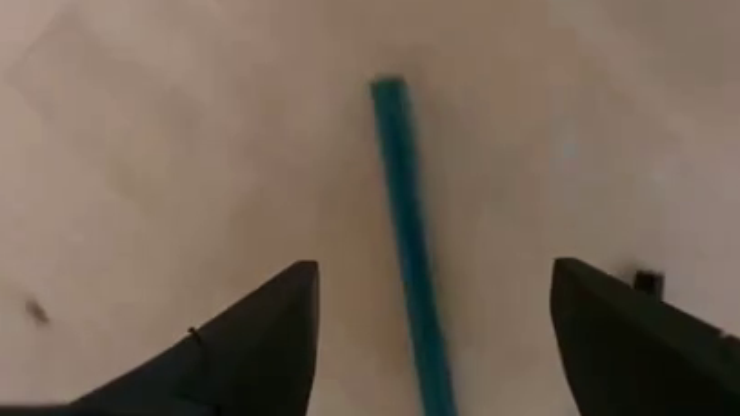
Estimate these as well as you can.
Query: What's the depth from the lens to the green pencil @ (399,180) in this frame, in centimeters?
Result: 13.0 centimeters
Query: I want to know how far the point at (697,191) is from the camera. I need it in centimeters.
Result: 13.0 centimeters
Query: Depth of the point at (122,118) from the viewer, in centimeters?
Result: 13.1 centimeters
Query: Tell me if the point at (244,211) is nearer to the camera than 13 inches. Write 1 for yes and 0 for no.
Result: 1
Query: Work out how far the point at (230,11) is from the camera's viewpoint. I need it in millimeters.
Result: 129 millimeters
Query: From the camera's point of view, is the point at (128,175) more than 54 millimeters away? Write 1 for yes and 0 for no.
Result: 1
